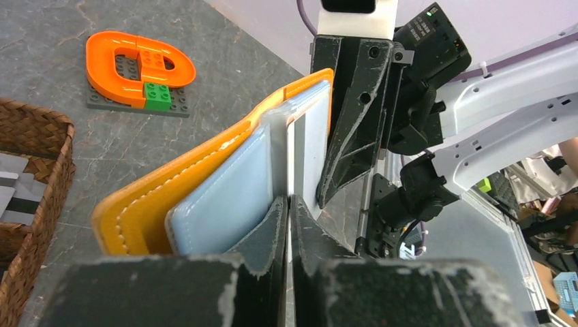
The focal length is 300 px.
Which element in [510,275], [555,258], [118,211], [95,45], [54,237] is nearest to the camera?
[118,211]

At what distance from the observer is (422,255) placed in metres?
0.56

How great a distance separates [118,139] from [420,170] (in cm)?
43.5

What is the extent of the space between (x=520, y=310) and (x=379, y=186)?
42.7 centimetres

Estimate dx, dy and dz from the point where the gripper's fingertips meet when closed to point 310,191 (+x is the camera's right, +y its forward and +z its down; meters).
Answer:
(0.012, 0.024, -0.003)

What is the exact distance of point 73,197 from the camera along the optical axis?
30.2cm

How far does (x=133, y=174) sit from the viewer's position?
13.75 inches

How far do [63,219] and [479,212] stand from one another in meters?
0.91

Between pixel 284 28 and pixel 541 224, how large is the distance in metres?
3.48

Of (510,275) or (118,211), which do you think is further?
(510,275)

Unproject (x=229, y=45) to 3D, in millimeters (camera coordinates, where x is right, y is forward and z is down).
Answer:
(-133, 608, -247)

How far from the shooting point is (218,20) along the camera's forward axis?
63.7 cm

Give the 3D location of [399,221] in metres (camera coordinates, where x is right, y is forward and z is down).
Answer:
(0.186, 0.519, 0.100)

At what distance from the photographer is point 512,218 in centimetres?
91.6

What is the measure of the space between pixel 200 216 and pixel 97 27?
0.50 meters

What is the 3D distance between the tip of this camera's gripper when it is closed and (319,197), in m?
0.04

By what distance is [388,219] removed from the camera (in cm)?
52.8

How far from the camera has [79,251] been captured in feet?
0.92

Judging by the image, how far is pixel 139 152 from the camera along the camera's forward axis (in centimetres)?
36.9

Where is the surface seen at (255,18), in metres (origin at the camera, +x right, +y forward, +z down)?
(-0.088, 0.681, -0.340)

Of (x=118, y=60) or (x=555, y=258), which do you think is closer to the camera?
(x=118, y=60)

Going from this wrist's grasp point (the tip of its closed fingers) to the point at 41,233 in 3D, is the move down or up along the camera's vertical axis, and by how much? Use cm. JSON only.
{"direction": "down", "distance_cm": 3.3}

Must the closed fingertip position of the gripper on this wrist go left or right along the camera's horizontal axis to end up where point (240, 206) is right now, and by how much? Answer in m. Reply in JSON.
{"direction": "left", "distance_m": 0.018}

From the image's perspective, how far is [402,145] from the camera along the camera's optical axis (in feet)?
1.08

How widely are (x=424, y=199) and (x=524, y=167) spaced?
1.03 metres

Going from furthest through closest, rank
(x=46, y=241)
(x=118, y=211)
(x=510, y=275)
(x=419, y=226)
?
(x=510, y=275)
(x=419, y=226)
(x=46, y=241)
(x=118, y=211)

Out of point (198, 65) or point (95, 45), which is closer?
point (95, 45)
